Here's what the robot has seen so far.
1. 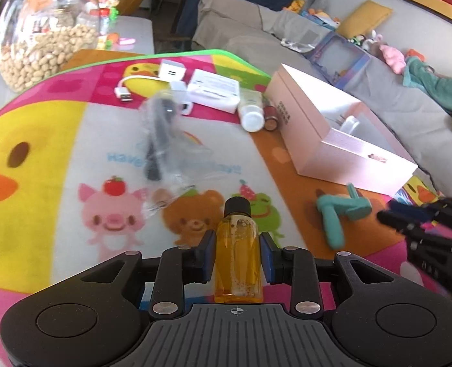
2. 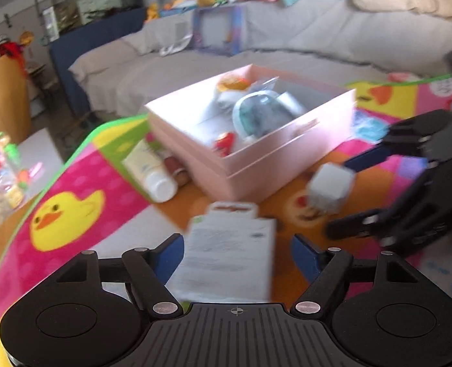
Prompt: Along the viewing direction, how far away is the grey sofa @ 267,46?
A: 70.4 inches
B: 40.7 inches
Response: B

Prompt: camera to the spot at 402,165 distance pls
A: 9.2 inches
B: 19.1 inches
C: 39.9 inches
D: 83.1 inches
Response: A

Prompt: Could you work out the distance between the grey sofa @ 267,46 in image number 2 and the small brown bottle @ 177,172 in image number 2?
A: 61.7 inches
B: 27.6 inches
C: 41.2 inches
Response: C

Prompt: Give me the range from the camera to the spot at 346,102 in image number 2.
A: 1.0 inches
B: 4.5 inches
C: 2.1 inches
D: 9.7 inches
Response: D

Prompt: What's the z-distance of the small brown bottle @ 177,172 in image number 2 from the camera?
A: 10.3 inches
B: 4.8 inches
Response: A

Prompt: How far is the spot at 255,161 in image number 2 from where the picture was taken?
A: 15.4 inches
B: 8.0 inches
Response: B

